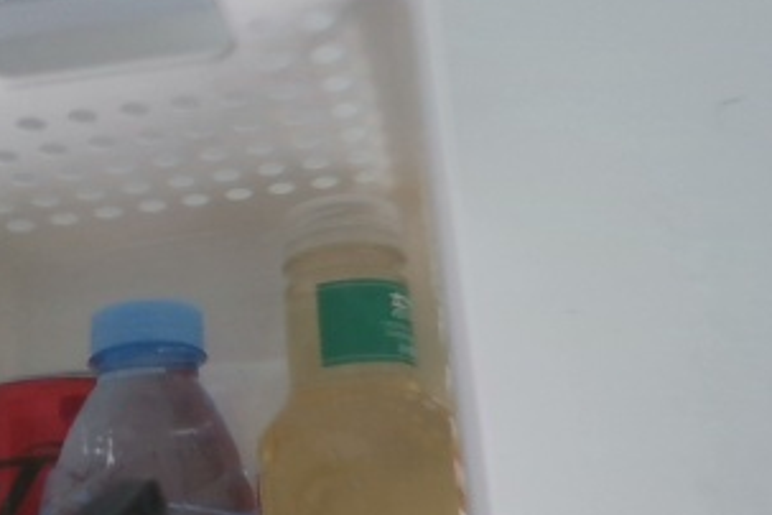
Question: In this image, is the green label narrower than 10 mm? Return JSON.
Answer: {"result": false}

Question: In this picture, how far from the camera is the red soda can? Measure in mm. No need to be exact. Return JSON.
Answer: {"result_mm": 339}

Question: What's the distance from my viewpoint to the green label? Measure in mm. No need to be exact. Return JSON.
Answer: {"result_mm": 342}

